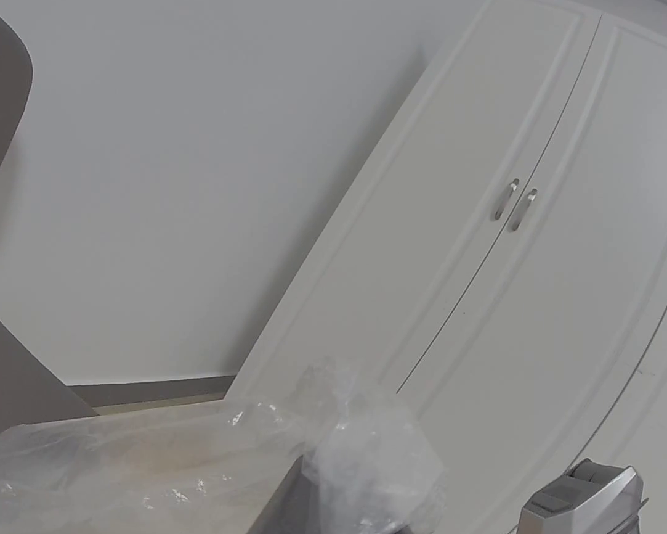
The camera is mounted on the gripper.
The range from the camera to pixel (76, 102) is 43.3 cm.
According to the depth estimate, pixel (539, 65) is 67.7 cm from the camera.
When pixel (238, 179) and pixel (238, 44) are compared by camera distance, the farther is pixel (238, 179).
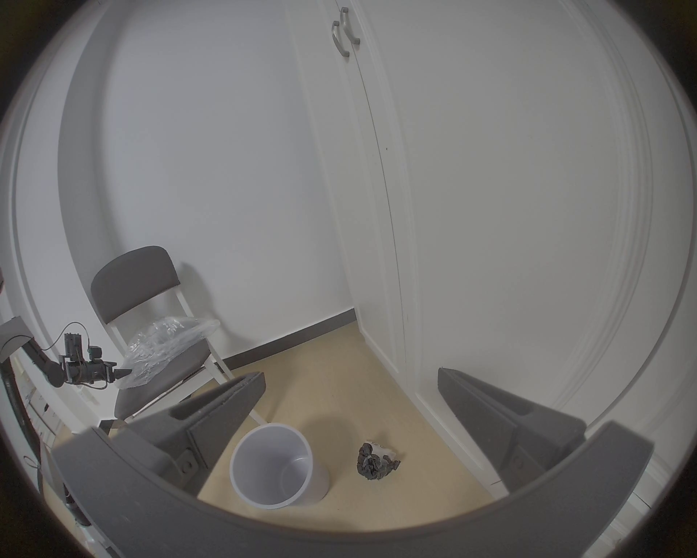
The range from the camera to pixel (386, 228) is 37.6 cm.
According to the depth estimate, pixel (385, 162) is 29.2 cm from the camera.
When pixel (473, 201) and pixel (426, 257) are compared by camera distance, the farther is pixel (426, 257).
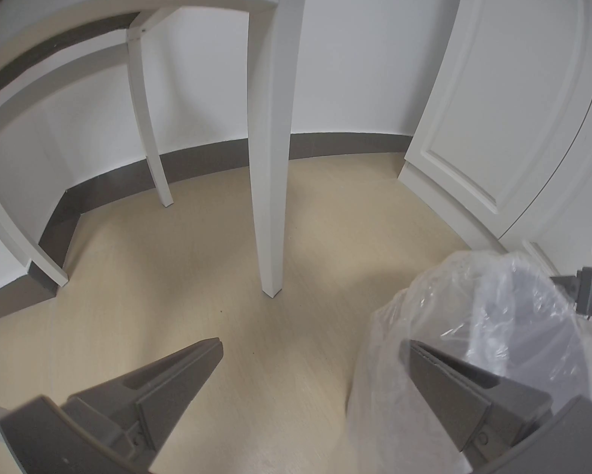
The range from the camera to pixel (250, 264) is 36.7 cm.
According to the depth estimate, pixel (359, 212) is 50.5 cm from the camera.
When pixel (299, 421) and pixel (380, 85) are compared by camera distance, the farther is pixel (380, 85).
